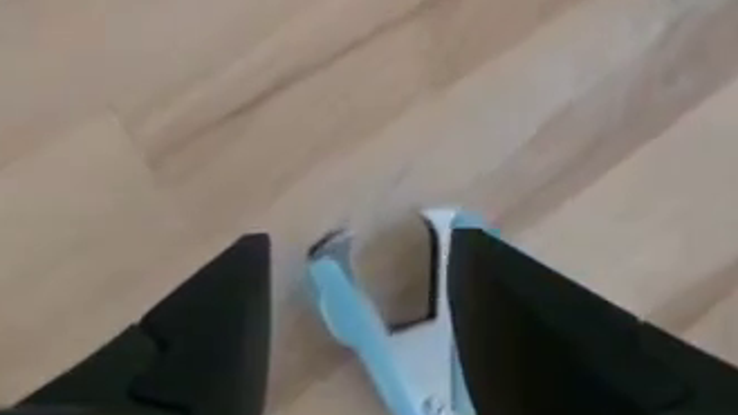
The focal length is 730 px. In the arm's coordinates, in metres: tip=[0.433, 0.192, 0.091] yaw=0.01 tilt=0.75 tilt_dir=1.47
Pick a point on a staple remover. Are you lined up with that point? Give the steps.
Staple remover: at (400, 337)
Going straight down, the gripper lands at: (289, 328)
Gap right in the image ≈ 0.027 m
Gap up in the image ≈ -0.003 m
Image right, in the arm's axes = (cos(yaw), sin(yaw)) = (cos(0.01), sin(0.01)) = (1.000, 0.010)
Image up, in the arm's axes = (-sin(yaw), cos(yaw)) = (-0.010, 1.000)
Move = gap right × image right + gap up × image up = 0.027 × (1.000, 0.010) + (-0.003) × (-0.010, 1.000) = (0.027, -0.003) m
New position = tip + move = (0.433, 0.192) + (0.027, -0.003) = (0.460, 0.189) m
Distance to move = √(0.027² + (-0.003)²) = 0.027 m
Lined up (within 0.02 m)? 0.027 ≥ 0.02, so no
